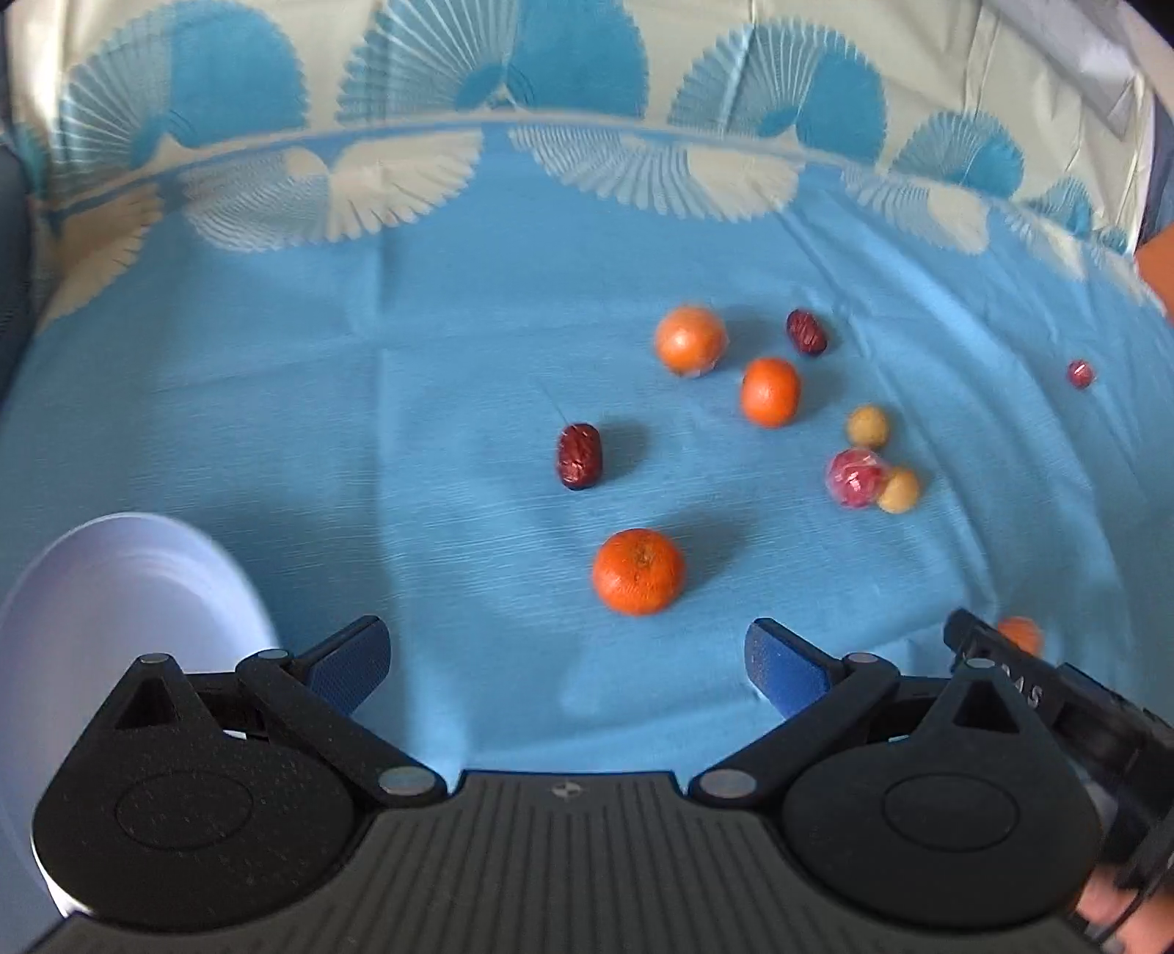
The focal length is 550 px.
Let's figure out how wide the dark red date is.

2.0 centimetres

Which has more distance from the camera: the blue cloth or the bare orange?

the blue cloth

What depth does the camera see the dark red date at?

24.1 centimetres

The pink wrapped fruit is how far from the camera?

24.7 centimetres

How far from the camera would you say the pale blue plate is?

18.7 centimetres

